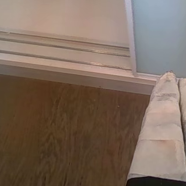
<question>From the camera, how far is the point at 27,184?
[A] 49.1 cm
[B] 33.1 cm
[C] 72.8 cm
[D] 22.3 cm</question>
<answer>[C] 72.8 cm</answer>
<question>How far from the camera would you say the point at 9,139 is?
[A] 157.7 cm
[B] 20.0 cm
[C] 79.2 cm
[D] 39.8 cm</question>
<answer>[C] 79.2 cm</answer>
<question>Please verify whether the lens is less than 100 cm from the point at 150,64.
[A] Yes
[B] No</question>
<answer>[A] Yes</answer>
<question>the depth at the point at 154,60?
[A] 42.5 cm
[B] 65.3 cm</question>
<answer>[B] 65.3 cm</answer>
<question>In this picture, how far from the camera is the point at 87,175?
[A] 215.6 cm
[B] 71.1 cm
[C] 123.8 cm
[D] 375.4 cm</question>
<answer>[B] 71.1 cm</answer>
